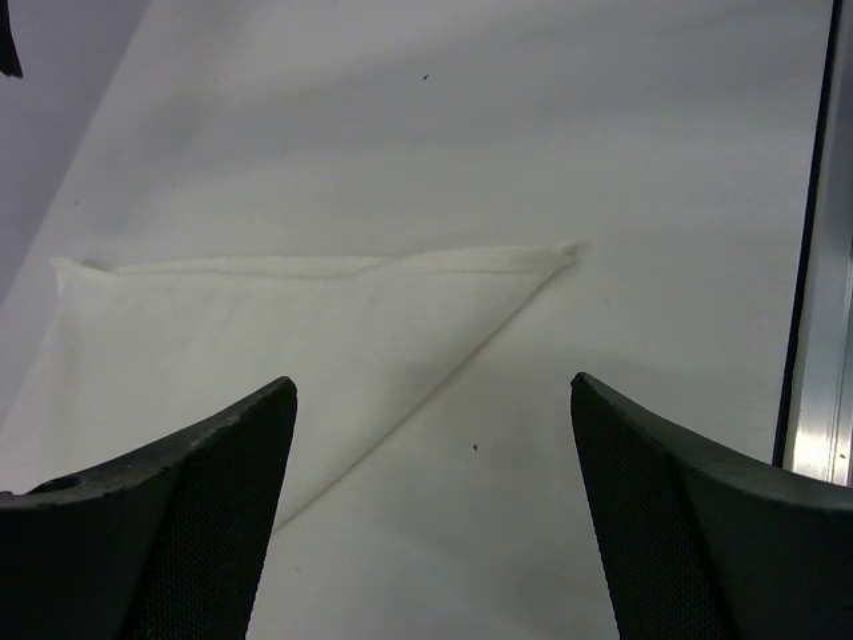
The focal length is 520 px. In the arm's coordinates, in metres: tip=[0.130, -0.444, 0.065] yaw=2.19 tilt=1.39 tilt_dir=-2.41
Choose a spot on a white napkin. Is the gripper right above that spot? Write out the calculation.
White napkin: pixel (152, 347)
Where the gripper would land: (512, 430)
Gap right in the picture: about -0.255 m
Gap up in the picture: about 0.095 m
Picture right, in the arm's axes = (cos(yaw), sin(yaw)) = (cos(2.19), sin(2.19)) = (-0.580, 0.814)
Picture up, in the arm's axes = (-sin(yaw), cos(yaw)) = (-0.814, -0.580)
Move = gap right * picture right + gap up * picture up = -0.255 * (-0.580, 0.814) + 0.095 * (-0.814, -0.580) = (0.071, -0.263) m
New position = tip + move = (0.130, -0.444) + (0.071, -0.263) = (0.201, -0.707) m
Distance to move = sqrt(0.071^2 + (-0.263)^2) = 0.272 m
Lined up (within 0.02 m)? 0.272 >= 0.02, so no
